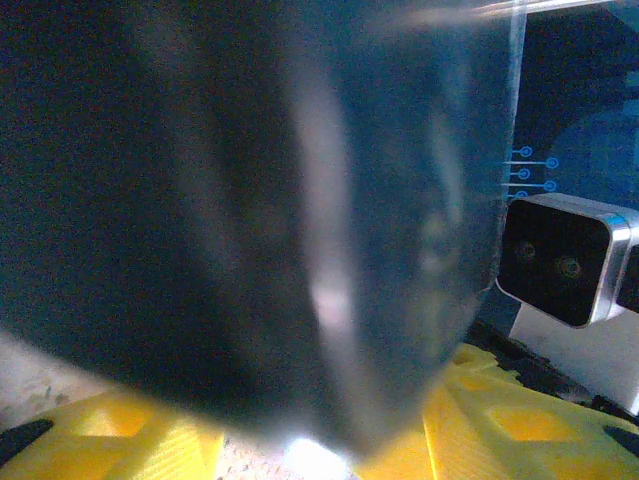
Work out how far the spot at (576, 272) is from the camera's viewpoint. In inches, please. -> Depth: 5.4 inches.
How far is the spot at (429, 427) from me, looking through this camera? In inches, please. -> Close to 3.4 inches.
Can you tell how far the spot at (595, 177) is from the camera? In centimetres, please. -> Looks like 59.3 centimetres.
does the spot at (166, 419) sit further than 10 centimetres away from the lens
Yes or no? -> No.
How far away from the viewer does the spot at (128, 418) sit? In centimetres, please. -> About 7.1 centimetres from the camera.
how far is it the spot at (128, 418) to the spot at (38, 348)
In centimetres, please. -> That's roughly 2.2 centimetres.
